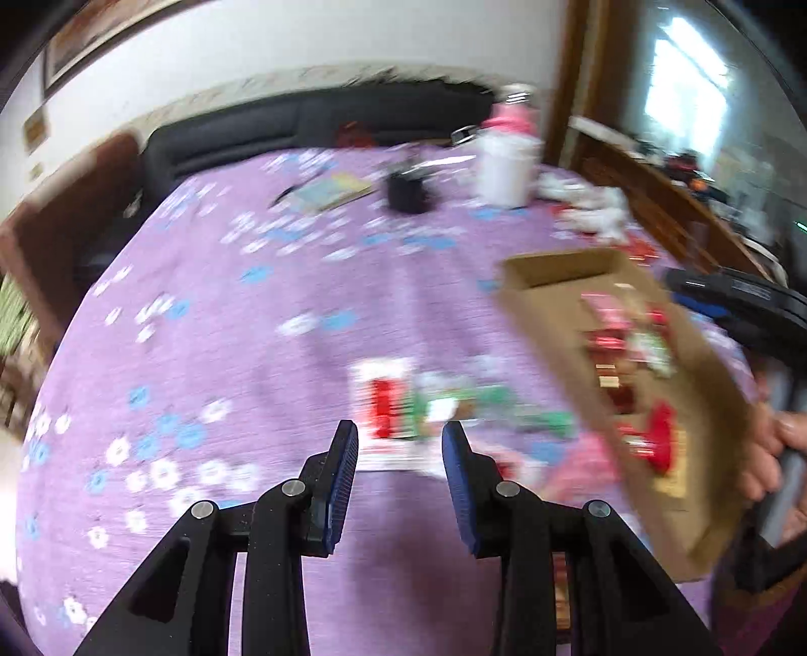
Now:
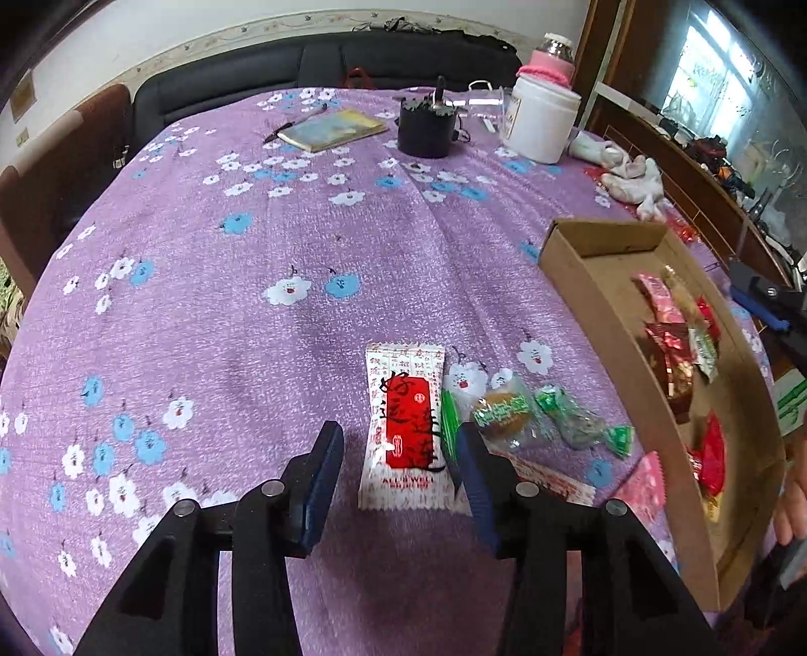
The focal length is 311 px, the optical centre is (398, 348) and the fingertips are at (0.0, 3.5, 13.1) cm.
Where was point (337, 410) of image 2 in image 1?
[337, 406]
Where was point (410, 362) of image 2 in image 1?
[390, 373]
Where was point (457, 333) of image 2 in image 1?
[423, 351]
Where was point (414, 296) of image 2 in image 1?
[392, 326]
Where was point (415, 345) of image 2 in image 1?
[392, 361]
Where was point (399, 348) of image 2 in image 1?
[381, 364]
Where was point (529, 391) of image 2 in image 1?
[481, 391]
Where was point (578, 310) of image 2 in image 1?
[526, 328]
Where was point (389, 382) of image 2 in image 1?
[372, 385]
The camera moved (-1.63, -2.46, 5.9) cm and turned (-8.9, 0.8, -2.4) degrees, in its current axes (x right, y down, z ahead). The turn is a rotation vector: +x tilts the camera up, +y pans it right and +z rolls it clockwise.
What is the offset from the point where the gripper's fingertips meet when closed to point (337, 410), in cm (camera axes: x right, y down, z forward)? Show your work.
Match in image 1: (337, 406)
Lens distortion: small
Corrected for the turn = (337, 406) rotated by (8.9, -0.8, 2.4) degrees = (332, 354)
Disparity in y = 354 - 410 = -56 px
Pixels from centre = 354 - 348 = 6 px
Depth = (focal length * move down - pixels from centre * move ahead) / disparity = (311 * (-2.46) - 6 * 5.9) / (-56) = (-765.06 - 35.4) / (-56) = -800.46 / (-56) = 14.3 cm
Right of the camera = (x - centre x) * depth / focal length = (337 - 398) * 14.3 / 311 = -2.8 cm
Down from the camera = (y - centre y) * depth / focal length = (410 - 348) * 14.3 / 311 = 2.9 cm
Offset = (right, down, depth) - fingertips = (-2.8, 2.9, 14.3) - (0.0, 3.5, 13.1) = (-2.8, -0.6, 1.2) cm
Between the fingers? maybe
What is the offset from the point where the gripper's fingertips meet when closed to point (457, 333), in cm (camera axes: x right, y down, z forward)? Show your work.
Match in image 1: (423, 351)
Lens distortion: small
Corrected for the turn = (423, 351) rotated by (8.9, -0.8, 2.4) degrees = (420, 303)
Disparity in x = 420 - 457 = -37 px
Pixels from centre = 420 - 398 = 22 px
Depth = (focal length * move right - pixels from centre * move ahead) / disparity = (311 * (-1.63) - 22 * 5.9) / (-37) = (-506.93 - 129.8) / (-37) = -636.73 / (-37) = 17.2 cm
Right of the camera = (x - centre x) * depth / focal length = (457 - 398) * 17.2 / 311 = 3.3 cm
Down from the camera = (y - centre y) * depth / focal length = (333 - 348) * 17.2 / 311 = -0.8 cm
Offset = (right, down, depth) - fingertips = (3.3, -0.8, 17.2) - (0.0, 3.5, 13.1) = (3.3, -4.3, 4.1) cm
Between the fingers? no
